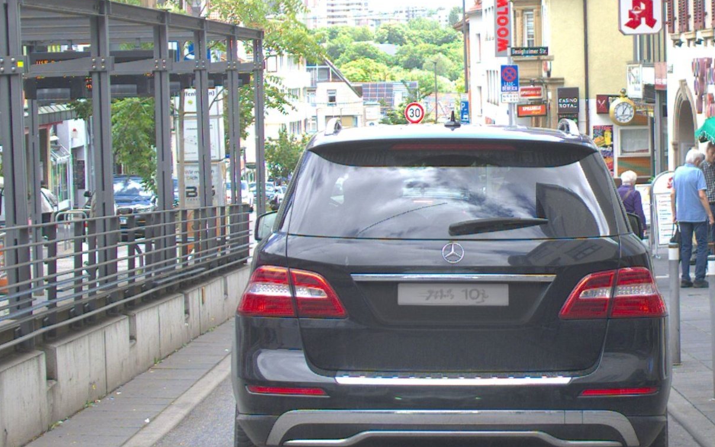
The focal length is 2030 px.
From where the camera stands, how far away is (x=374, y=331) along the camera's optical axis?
811 cm

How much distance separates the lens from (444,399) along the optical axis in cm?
800

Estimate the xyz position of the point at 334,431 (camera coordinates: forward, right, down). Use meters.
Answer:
(8.07, -0.09, 0.82)

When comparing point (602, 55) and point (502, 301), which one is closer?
point (502, 301)

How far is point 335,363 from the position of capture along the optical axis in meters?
8.12

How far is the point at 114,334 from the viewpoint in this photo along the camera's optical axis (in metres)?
13.5

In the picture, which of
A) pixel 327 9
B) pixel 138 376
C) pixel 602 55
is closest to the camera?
pixel 138 376

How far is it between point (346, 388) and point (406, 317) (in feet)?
1.41

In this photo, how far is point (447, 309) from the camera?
26.6 ft

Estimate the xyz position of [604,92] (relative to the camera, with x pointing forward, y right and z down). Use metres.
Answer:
(63.89, 7.82, -4.11)

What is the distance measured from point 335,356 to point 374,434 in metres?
0.36

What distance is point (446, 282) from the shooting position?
809 cm

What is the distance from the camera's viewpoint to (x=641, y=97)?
176 ft

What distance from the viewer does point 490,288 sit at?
8112 mm

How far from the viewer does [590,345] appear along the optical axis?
26.7ft

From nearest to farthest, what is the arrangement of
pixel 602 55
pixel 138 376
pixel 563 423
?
pixel 563 423
pixel 138 376
pixel 602 55

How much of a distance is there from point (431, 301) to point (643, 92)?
55.7 meters

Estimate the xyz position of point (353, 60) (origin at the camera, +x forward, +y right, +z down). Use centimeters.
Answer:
(3161, -6, -252)

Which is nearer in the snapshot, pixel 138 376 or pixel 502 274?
pixel 502 274

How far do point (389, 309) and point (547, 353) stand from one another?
66 centimetres

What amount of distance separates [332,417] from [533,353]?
843 mm

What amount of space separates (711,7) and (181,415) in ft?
76.1

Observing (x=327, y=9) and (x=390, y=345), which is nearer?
(x=390, y=345)
